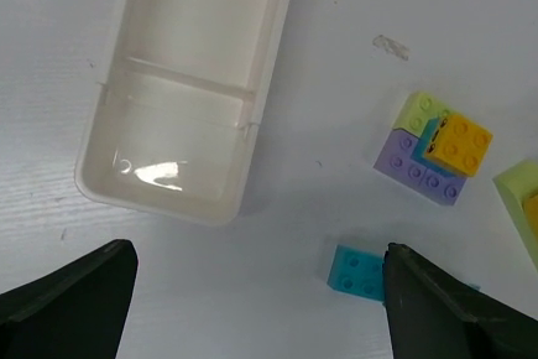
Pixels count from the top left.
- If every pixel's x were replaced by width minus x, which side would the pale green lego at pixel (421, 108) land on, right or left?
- left
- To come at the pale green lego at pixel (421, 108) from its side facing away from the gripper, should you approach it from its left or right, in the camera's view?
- right
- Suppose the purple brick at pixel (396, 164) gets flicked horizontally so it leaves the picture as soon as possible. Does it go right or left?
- right
